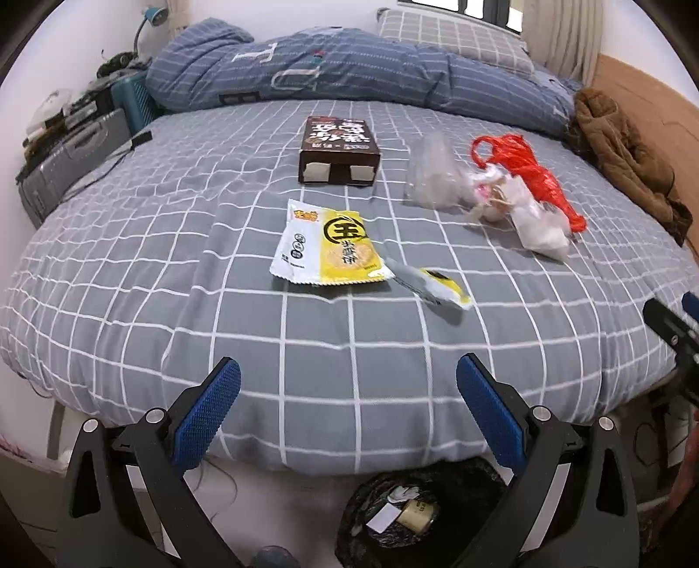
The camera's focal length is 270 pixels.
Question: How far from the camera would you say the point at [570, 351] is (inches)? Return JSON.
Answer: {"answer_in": 6.4}

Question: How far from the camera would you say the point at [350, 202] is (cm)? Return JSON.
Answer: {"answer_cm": 28.7}

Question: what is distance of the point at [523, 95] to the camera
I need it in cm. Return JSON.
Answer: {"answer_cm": 58.4}

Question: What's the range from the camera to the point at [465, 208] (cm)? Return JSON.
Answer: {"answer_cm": 28.4}

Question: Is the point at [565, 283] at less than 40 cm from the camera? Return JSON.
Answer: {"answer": true}

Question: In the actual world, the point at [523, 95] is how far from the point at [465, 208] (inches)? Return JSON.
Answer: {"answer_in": 30.9}

